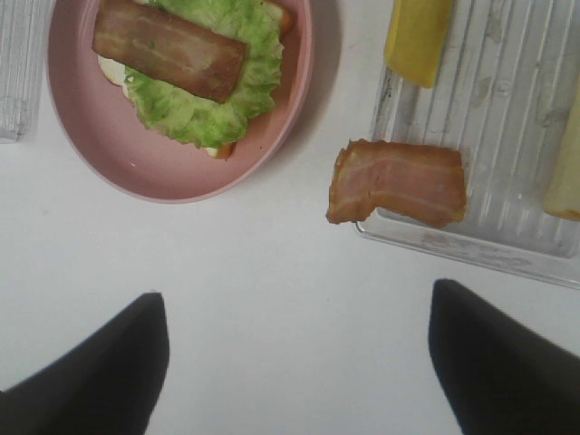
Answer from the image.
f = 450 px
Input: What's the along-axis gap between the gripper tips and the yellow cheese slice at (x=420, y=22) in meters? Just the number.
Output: 0.181
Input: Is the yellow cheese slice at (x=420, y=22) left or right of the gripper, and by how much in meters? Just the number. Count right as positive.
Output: +0.079
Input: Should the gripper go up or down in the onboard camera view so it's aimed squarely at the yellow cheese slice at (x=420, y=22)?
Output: up
